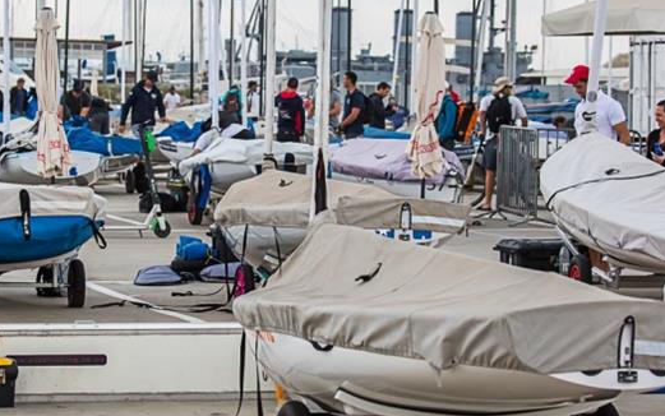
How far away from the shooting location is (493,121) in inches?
1161

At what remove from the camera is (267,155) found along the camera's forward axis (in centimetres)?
2211

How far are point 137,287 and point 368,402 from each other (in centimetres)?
1046

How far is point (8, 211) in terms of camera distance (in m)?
16.7

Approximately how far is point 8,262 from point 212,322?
215 cm

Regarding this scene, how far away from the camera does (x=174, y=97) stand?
5390 cm

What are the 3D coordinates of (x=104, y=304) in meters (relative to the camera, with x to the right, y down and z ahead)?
(-2.22, 0.94, 17.90)

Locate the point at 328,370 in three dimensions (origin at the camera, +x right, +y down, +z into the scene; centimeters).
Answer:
(-2, 85, 966)

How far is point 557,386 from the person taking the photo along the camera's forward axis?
914 centimetres

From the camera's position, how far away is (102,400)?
40.7ft

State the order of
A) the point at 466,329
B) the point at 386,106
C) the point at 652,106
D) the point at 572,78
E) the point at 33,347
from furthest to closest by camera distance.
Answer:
the point at 386,106
the point at 652,106
the point at 572,78
the point at 33,347
the point at 466,329

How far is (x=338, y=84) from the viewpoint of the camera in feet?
191

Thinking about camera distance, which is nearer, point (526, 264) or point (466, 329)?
point (466, 329)

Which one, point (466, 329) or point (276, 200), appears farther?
point (276, 200)

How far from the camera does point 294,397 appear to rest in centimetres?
1030

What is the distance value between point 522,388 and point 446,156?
16.5 meters

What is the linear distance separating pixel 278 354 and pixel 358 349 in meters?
0.97

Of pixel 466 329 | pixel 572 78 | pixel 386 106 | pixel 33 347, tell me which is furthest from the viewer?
pixel 386 106

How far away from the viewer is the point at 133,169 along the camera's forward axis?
35161 mm

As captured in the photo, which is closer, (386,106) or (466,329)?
(466,329)

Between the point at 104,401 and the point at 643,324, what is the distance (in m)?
4.71

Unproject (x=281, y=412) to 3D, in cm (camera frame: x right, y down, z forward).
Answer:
(-28, 112, 1006)

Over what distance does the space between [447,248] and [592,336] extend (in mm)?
14961
